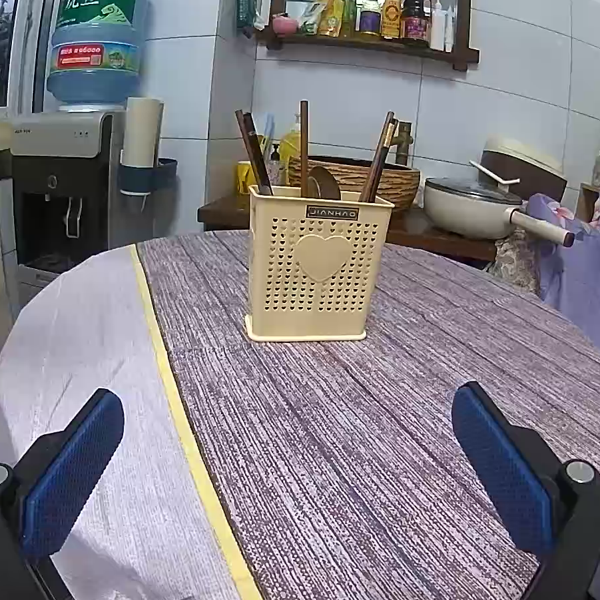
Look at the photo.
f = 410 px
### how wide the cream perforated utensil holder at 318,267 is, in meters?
Approx. 0.135 meters.

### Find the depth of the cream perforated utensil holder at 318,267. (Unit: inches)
Approx. 16.1 inches.

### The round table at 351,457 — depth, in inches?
Approx. 10.8 inches.

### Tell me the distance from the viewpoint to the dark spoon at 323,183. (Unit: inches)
Approx. 16.9 inches.

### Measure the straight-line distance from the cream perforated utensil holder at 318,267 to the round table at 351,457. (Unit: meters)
Approx. 0.195 meters.

